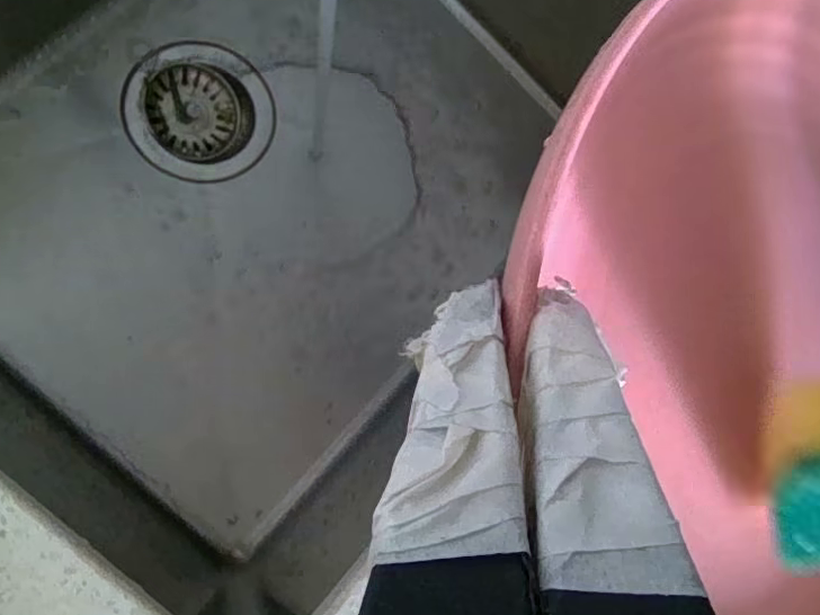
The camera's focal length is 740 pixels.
Give your best guess for how wide the drain strainer at pixel (198,107) is. 11.8 centimetres
Distance from camera: which is greater, the pink plate at pixel (769,234) or the drain strainer at pixel (198,107)? The drain strainer
